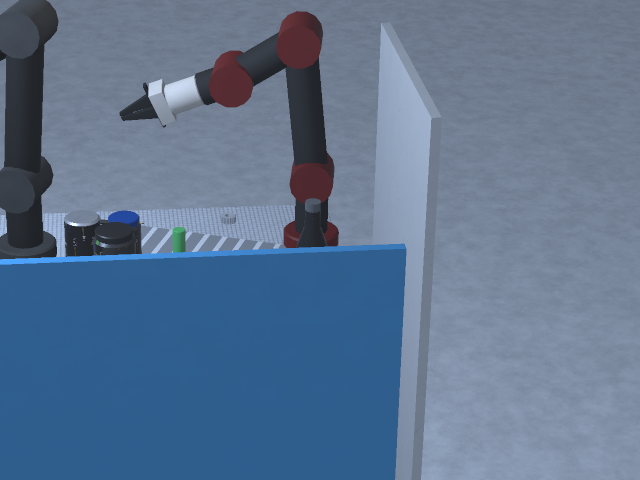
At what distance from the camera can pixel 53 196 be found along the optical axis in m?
5.48

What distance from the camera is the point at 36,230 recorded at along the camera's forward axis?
11.148ft

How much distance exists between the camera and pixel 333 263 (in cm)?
278.7

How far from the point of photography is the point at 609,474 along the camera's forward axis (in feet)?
13.31

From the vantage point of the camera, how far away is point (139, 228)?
334.9 cm

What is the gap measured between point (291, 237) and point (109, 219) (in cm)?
39.6

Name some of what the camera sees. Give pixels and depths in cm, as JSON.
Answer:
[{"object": "can", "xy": [80, 232], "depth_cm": 334.5}]

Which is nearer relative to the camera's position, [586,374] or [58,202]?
[586,374]

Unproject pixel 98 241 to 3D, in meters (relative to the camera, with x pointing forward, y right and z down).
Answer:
(3.203, -0.431, 0.003)

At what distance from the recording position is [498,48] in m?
6.95

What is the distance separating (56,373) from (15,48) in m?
0.73

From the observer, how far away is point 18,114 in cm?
327.1

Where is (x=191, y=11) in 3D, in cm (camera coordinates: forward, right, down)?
(731.2, -57.1, -101.6)

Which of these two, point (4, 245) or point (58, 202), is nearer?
point (4, 245)

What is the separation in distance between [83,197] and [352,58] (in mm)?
1715

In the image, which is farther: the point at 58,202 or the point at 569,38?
the point at 569,38

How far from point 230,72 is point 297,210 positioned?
1.125ft

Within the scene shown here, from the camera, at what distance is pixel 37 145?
10.894ft
